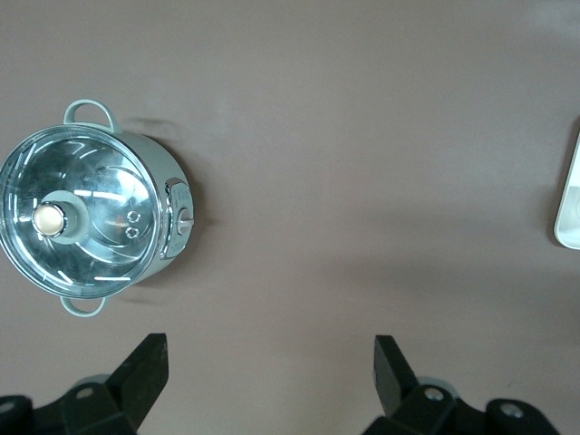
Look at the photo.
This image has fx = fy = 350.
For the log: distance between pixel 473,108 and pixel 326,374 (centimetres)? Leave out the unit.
51.6
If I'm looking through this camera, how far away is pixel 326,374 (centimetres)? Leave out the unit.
63.1
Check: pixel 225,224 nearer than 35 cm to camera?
no
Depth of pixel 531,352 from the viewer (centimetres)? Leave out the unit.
60.2
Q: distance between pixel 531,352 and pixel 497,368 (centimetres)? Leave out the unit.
6.3
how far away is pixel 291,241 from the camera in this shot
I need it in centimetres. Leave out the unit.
60.3
